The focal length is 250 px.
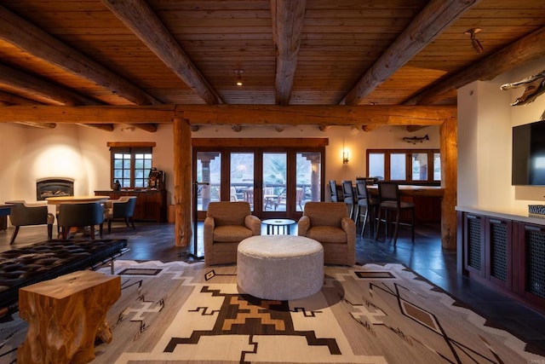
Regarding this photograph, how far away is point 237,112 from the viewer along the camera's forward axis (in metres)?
4.41

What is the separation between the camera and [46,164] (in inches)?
254

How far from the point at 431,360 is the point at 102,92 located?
217 inches

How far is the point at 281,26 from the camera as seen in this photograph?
2.06 meters

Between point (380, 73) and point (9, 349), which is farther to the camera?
point (380, 73)

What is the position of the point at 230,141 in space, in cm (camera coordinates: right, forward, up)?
(-116, 702, 113)

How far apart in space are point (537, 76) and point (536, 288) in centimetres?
184

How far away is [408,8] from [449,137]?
2.93 metres

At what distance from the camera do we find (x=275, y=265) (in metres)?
2.28

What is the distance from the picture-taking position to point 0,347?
5.55ft

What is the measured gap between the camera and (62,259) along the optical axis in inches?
82.7

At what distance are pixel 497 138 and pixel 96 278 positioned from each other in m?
4.32

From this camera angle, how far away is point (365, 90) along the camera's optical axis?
369 cm

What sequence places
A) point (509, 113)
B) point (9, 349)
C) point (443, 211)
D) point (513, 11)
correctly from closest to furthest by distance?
1. point (9, 349)
2. point (513, 11)
3. point (509, 113)
4. point (443, 211)

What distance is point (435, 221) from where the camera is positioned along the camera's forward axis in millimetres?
6582

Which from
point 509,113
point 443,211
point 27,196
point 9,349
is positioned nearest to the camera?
point 9,349

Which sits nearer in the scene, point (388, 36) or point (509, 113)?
point (388, 36)

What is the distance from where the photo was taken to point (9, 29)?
2.26 m

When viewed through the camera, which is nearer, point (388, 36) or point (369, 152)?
point (388, 36)

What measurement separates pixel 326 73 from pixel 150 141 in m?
5.49

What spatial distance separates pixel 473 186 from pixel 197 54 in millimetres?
3763

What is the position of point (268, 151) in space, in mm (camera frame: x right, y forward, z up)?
(-108, 7152, 861)

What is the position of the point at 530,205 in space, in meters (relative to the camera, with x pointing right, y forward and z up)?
(2.32, 2.29, -0.21)
